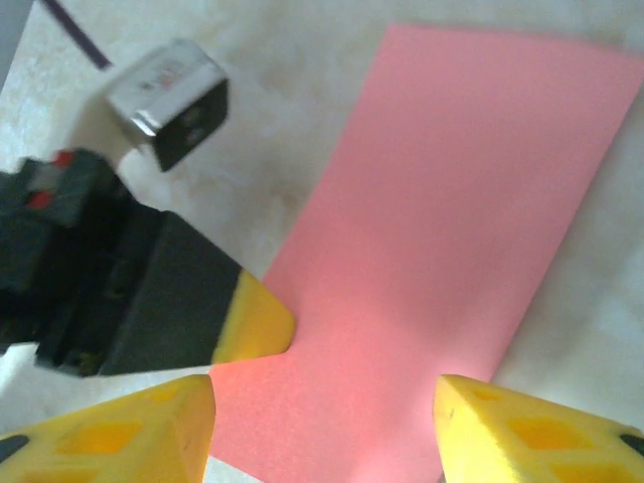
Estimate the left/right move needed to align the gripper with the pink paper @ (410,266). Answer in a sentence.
Compared with the fingertips, the pink paper sits off to the side by 3.6 cm to the right.
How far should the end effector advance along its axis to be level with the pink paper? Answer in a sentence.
Ignoring sideways offset, the pink paper is ahead of the fingertips along the tool axis by 7.7 cm.
